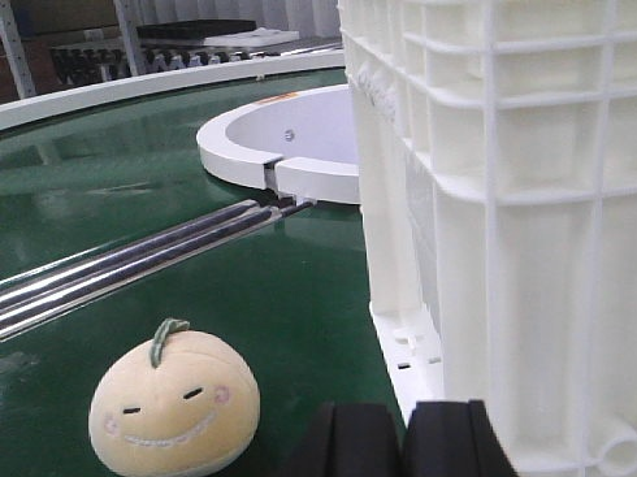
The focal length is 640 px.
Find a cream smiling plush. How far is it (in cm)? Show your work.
Location: (174, 410)
Endpoints: (125, 354), (221, 468)
Apparent size = √((221 - 125)² + (468 - 354)²) = 149 px
Real size ≈ 7.3 cm
Depth = focal length · real size / apparent size = 640 · 7.3 / 149 = 31.4 cm
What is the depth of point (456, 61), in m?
0.179
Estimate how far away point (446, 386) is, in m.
0.229
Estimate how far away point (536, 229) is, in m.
0.186
